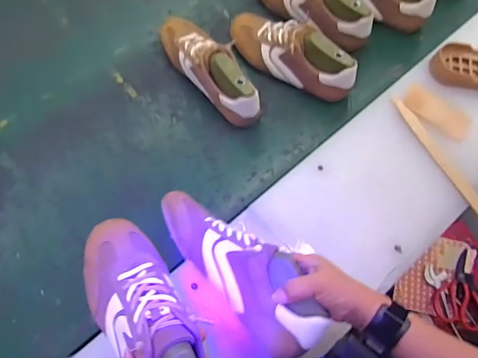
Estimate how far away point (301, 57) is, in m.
0.717
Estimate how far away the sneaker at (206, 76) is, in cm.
73.9
